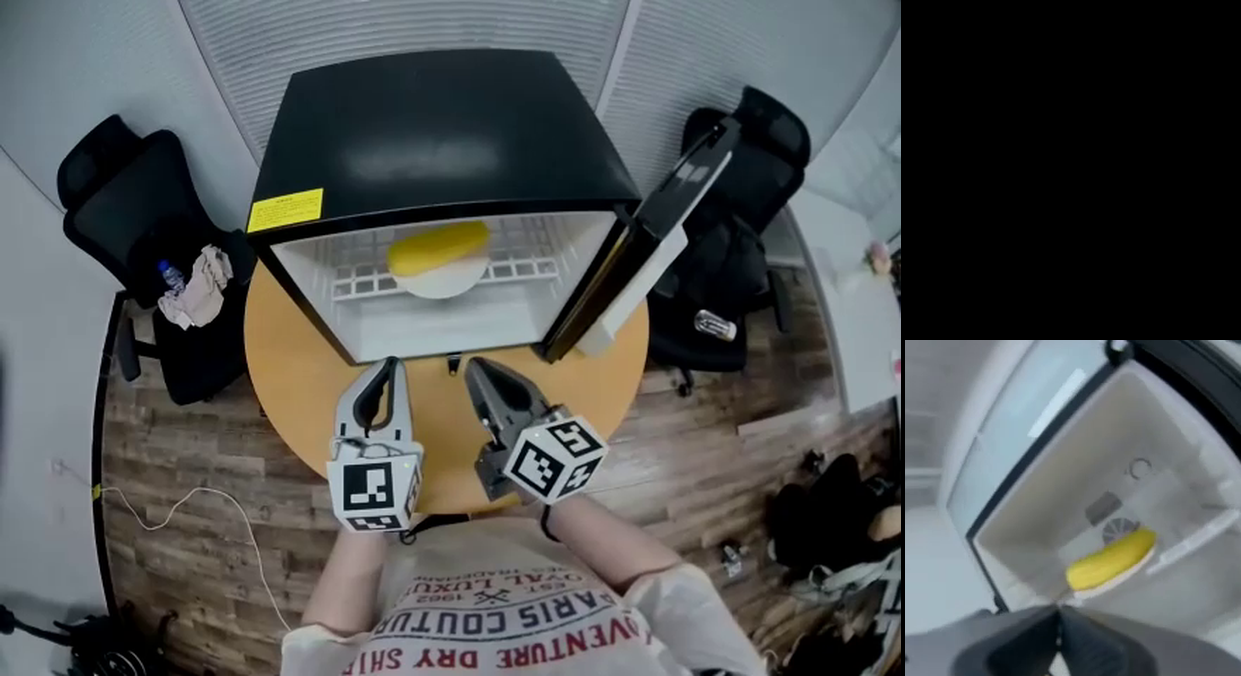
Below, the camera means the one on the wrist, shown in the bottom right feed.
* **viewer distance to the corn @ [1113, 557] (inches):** 9
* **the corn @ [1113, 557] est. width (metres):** 0.04
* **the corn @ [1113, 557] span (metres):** 0.15
